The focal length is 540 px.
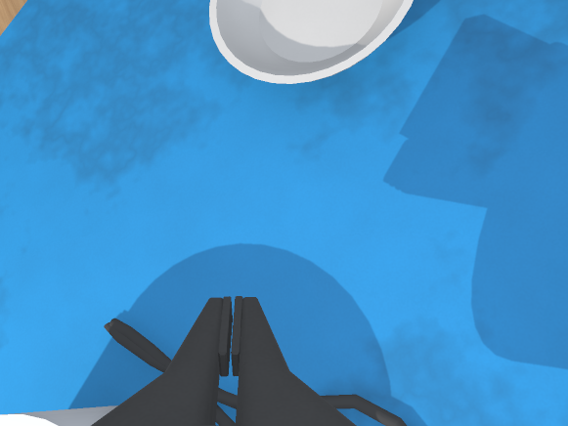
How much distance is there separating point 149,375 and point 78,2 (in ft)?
0.581

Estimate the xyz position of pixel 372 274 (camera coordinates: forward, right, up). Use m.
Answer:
(0.167, 0.028, -0.019)

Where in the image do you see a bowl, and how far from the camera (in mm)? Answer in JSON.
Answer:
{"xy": [304, 24], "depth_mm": 198}

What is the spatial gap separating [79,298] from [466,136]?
0.152 m

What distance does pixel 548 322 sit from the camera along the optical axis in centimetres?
14.6

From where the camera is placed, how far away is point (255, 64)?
0.626 feet

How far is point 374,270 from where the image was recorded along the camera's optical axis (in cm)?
16.8

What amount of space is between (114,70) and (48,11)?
0.200 ft

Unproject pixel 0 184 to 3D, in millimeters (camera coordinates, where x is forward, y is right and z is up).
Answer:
(240, -127, 13)

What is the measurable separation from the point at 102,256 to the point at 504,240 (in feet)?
0.474

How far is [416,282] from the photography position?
0.162 metres

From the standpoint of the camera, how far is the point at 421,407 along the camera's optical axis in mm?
152

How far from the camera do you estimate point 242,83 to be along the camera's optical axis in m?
0.206

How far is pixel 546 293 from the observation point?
0.149 metres

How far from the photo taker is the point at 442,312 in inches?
6.18
